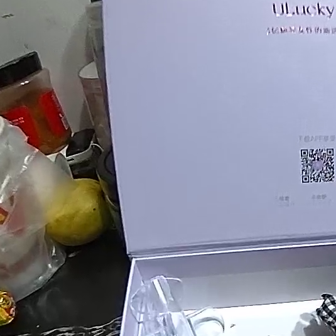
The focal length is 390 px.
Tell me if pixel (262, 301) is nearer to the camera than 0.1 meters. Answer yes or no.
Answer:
no
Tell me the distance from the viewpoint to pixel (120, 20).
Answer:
21.4 centimeters
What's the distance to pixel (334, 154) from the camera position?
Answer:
20.0 centimeters
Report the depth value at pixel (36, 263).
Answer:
29.8 centimeters
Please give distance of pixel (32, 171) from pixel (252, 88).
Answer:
16.0 centimeters
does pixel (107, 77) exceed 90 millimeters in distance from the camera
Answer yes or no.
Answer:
yes
